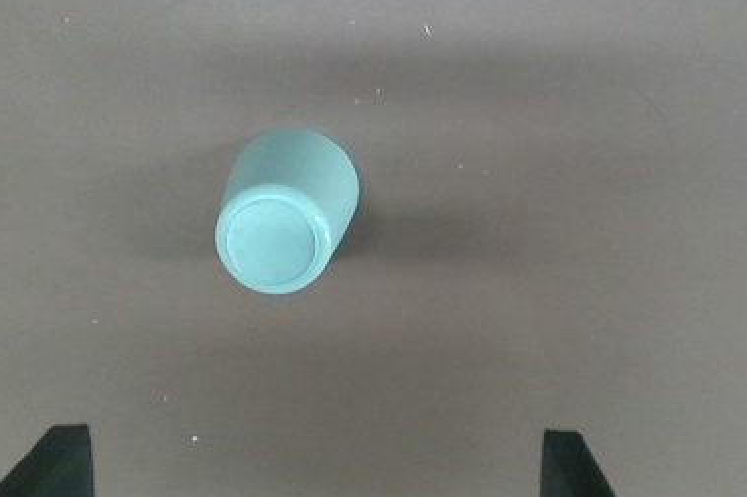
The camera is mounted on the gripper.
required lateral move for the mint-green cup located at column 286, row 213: left
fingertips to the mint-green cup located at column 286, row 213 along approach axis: 19.8 centimeters
